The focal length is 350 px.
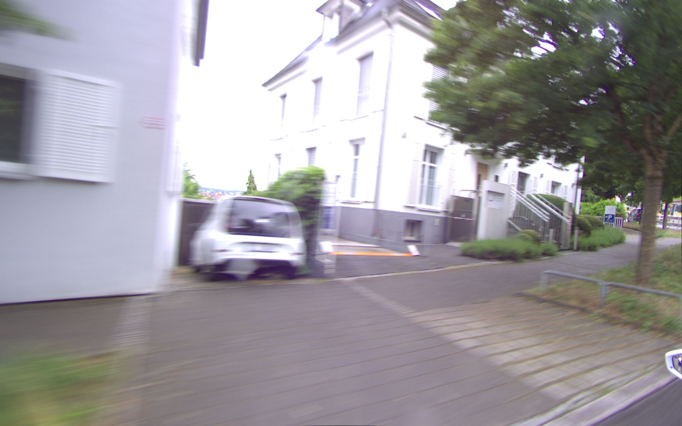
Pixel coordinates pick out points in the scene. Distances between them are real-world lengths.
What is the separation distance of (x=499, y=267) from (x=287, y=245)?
202 inches

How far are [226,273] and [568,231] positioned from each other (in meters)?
13.0

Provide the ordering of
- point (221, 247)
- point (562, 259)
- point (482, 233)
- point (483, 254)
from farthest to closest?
point (482, 233)
point (562, 259)
point (483, 254)
point (221, 247)

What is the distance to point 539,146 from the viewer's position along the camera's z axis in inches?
347

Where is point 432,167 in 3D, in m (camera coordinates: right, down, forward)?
(3.43, -1.78, 13.42)

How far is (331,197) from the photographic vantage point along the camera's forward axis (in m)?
6.76

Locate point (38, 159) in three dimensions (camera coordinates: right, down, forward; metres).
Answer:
(-3.69, -0.66, 4.23)

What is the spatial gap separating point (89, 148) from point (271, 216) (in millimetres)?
2647

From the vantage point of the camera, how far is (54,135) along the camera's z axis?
430 centimetres

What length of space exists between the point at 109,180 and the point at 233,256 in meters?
2.00

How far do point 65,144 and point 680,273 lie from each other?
11687 millimetres

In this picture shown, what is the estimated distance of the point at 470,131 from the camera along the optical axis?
21.9 feet

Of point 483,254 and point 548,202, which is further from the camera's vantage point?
point 548,202

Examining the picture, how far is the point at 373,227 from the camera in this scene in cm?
1161

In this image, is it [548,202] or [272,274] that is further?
[548,202]

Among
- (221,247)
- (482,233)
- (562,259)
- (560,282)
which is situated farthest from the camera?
(482,233)

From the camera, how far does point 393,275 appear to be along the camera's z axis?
265 inches

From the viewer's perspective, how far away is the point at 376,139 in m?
11.7

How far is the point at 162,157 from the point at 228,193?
1359 millimetres

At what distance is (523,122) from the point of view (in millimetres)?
5551

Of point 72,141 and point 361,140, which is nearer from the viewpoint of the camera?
point 72,141

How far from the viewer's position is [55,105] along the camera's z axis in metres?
4.30

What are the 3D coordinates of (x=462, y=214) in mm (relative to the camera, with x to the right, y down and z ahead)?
(4682, -54, 13750)
